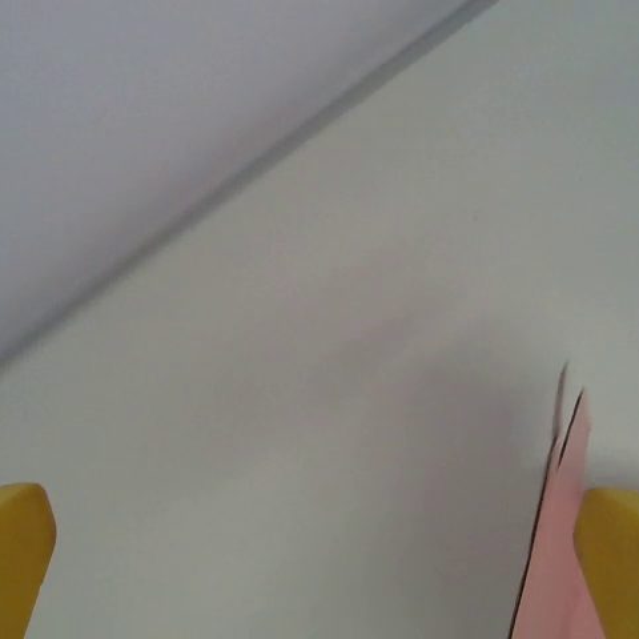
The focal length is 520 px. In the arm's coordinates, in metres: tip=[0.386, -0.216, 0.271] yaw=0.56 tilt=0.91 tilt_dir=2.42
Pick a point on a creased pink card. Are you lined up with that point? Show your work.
Creased pink card: pixel (555, 609)
Going straight down, the gripper lands at: (473, 531)
Offset right in the picture ≈ 0.040 m
Offset up in the picture ≈ -0.039 m
Picture right, in the arm's axes = (cos(yaw), sin(yaw)) = (cos(0.56), sin(0.56)) = (0.847, 0.531)
Picture up, in the arm's axes = (-sin(yaw), cos(yaw)) = (-0.531, 0.847)
Move = offset right · picture right + offset up · picture up = 0.040 · (0.847, 0.531) + (-0.039) · (-0.531, 0.847) = (0.055, -0.012) m
New position = tip + move = (0.386, -0.216) + (0.055, -0.012) = (0.441, -0.228) m
Length of the move = √(0.055² + (-0.012)²) = 0.056 m
Lined up (within 0.02 m)? 0.056 ≥ 0.02, so no
